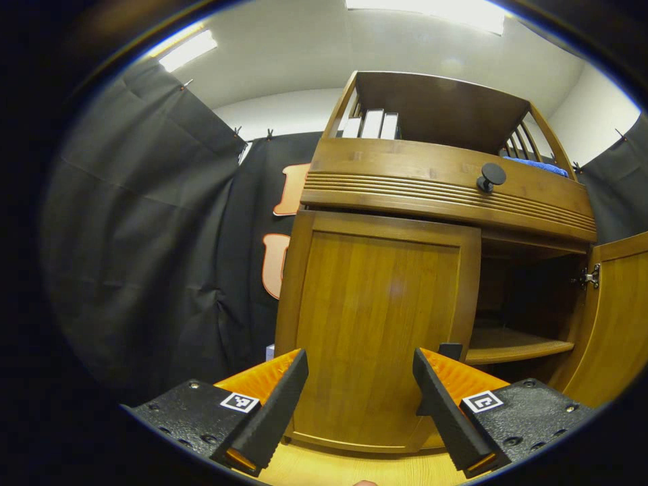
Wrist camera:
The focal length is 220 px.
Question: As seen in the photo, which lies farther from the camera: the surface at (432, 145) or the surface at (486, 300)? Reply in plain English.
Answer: The surface at (486, 300), it's more distant.

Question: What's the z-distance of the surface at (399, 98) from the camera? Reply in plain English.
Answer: Estimated at 22.6 inches.

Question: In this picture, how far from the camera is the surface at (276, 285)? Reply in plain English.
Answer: It's about 36.4 inches away.

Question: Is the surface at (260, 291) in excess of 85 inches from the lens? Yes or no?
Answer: No.

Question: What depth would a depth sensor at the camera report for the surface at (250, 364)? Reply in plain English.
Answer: Somewhere near 36.9 inches.

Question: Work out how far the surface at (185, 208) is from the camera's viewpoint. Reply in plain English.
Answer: Roughly 32.1 inches.

